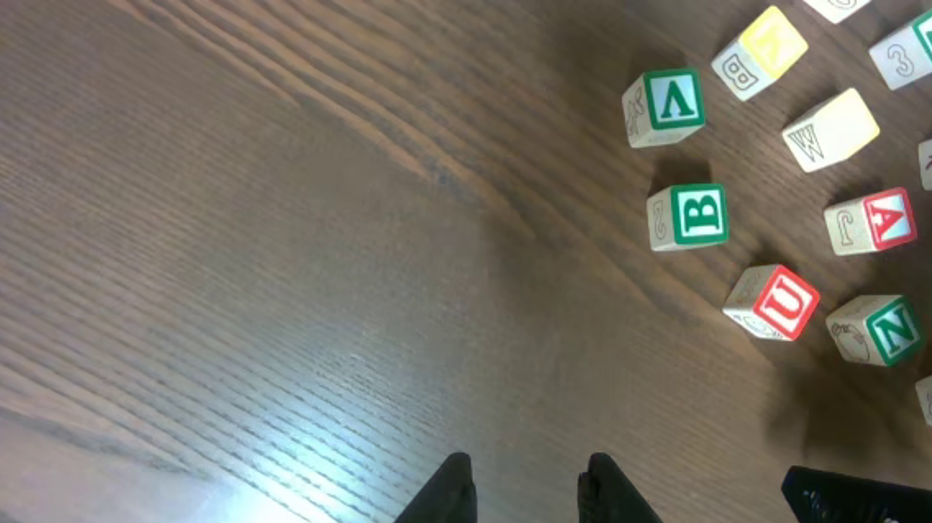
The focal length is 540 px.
How far should the jaws open to grab the block at (773,300), in inches? Digits only.
=> 1.6
